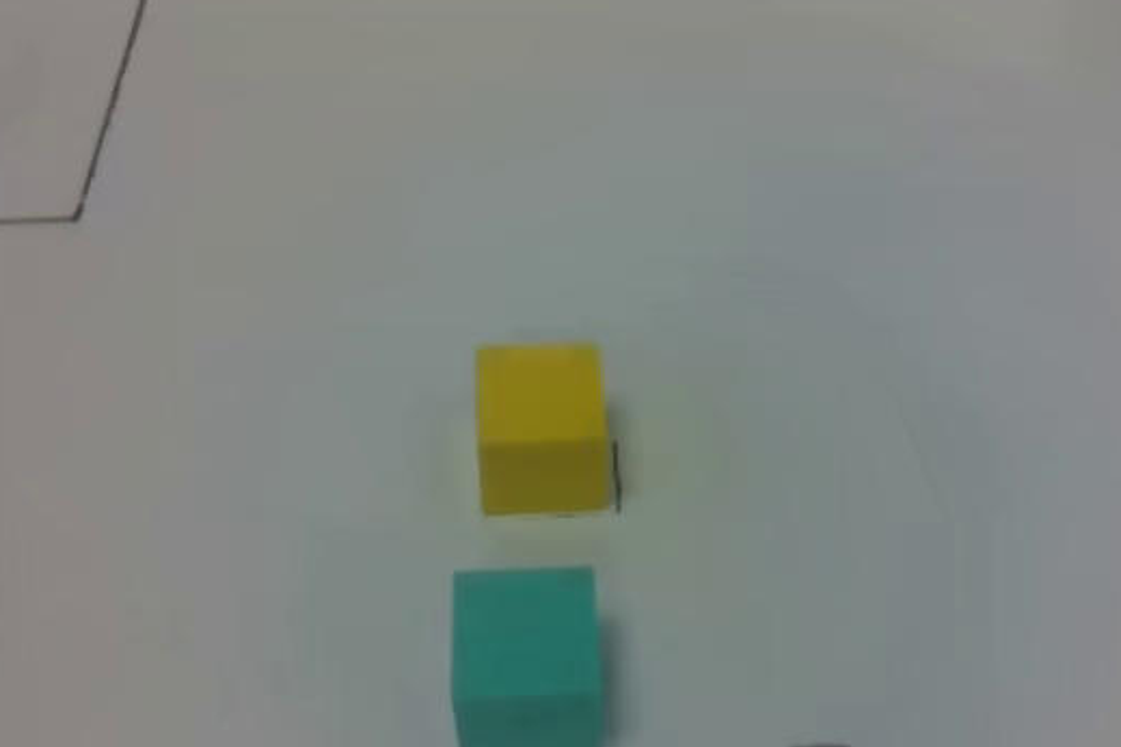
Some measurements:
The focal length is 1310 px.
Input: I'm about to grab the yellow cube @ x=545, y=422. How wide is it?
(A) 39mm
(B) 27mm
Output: (A) 39mm
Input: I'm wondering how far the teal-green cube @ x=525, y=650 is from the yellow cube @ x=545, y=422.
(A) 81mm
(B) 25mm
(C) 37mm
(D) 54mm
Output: (A) 81mm
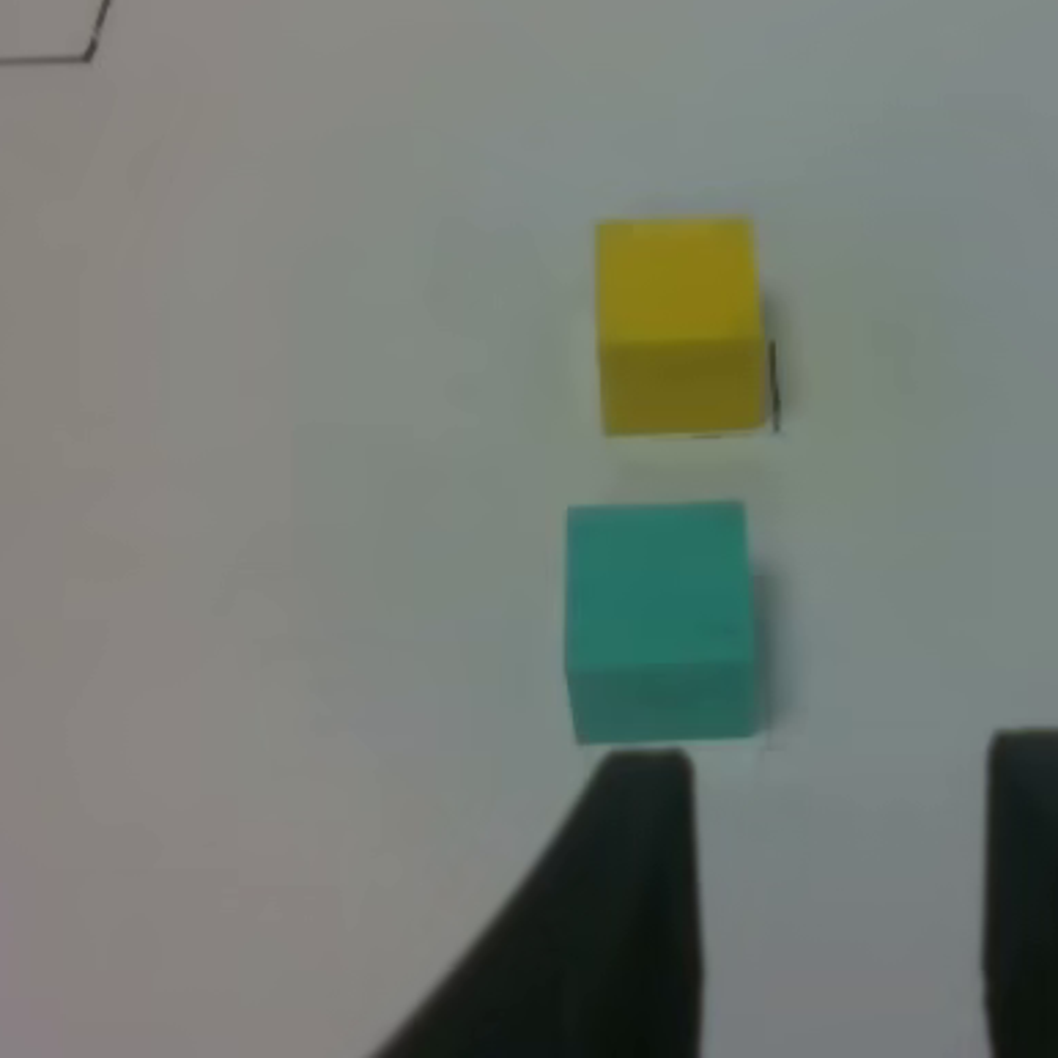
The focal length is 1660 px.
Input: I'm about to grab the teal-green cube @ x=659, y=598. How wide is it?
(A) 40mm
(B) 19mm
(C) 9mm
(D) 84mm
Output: (A) 40mm
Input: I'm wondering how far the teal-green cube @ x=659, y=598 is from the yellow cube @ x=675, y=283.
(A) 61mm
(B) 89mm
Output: (B) 89mm
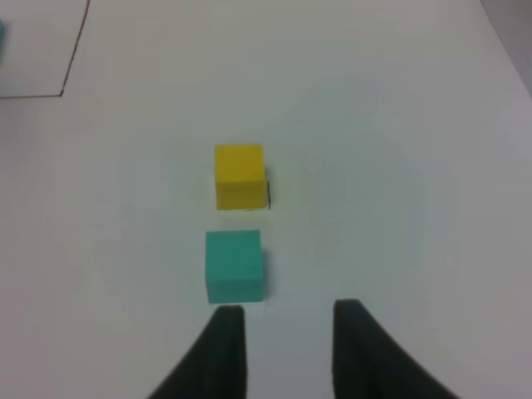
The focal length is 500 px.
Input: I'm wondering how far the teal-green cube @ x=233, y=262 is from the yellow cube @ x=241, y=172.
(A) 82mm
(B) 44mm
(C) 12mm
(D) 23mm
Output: (A) 82mm
